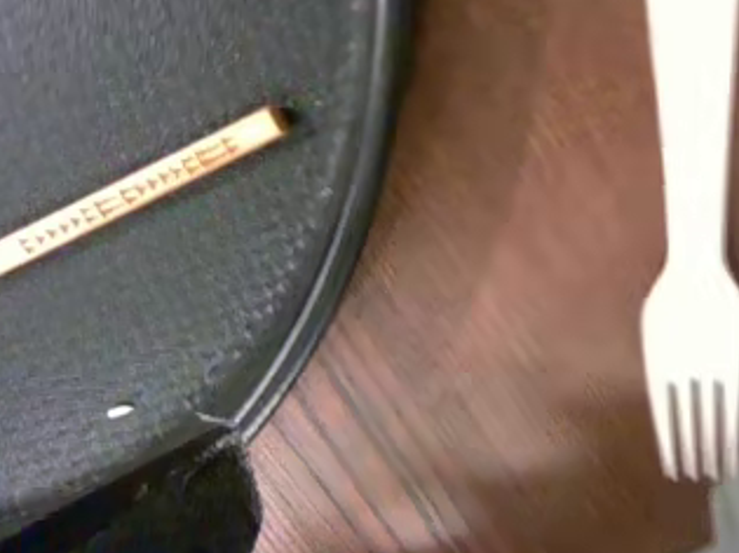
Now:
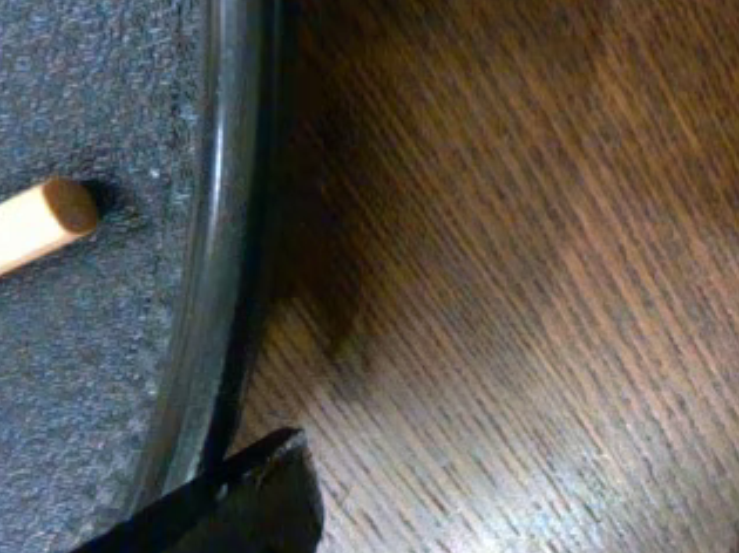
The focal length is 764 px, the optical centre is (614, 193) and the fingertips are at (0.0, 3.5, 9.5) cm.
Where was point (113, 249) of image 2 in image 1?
[295, 144]
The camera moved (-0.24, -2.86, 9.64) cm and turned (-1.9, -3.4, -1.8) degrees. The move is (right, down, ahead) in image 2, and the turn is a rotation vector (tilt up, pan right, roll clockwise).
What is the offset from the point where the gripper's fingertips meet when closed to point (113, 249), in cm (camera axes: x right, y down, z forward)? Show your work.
Same point in image 1: (295, 144)
Lens distortion: small
Corrected for the turn = (295, 144) rotated by (1.9, 3.4, 1.8) degrees = (348, 111)
Disparity in x = 348 − 113 = 235 px
Pixels from centre = 348 − 614 = -266 px
Depth = (focal length × move right − pixels from centre × move ahead) / disparity = (764 × (-0.24) − (-266) × 9.64) / 235 = (-183.36 − (-2564.24)) / 235 = 2380.88 / 235 = 10.1 cm
Right of the camera = (x − centre x) × depth / focal length = (113 − 614) × 10.1 / 764 = -6.6 cm
Down from the camera = (y − centre y) × depth / focal length = (249 − 193) × 10.1 / 764 = 0.7 cm
Offset = (right, down, depth) − fingertips = (-6.6, 0.7, 10.1) − (0.0, 3.5, 9.5) = (-6.6, -2.8, 0.6) cm
Between the fingers? no
